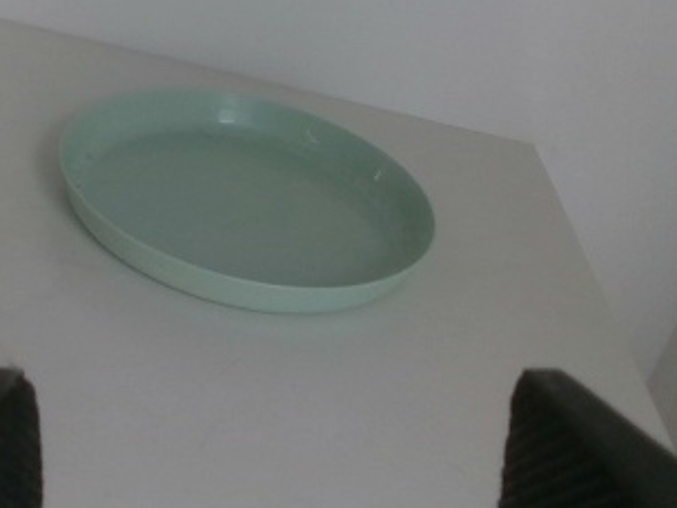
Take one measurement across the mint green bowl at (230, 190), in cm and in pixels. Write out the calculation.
Actual span: about 18.1 cm
Opposite edges: (60, 151), (425, 251)
Apparent span = sqrt((425 - 60)^2 + (251 - 151)^2) = 378 px
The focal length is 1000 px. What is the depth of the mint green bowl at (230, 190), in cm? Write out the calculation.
Distance = focal length * actual span / apparent span = 1000 * 18.1 / 378 = 47.9 cm
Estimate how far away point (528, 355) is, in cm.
44.0
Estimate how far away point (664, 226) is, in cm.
69.4
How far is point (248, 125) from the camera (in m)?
0.576
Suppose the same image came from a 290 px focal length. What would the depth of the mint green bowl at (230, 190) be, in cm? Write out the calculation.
Distance = focal length * actual span / apparent span = 290 * 18.1 / 378 = 13.9 cm
